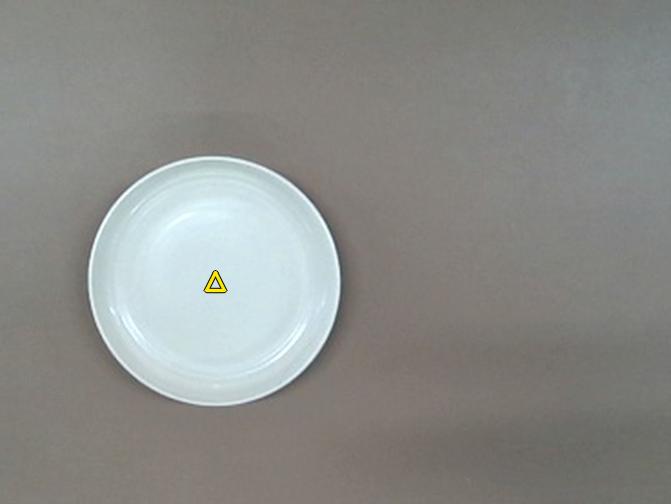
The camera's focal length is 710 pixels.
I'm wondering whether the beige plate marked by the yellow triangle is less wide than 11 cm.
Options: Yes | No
No
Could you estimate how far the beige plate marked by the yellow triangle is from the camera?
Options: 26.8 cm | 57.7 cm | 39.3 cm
57.7 cm
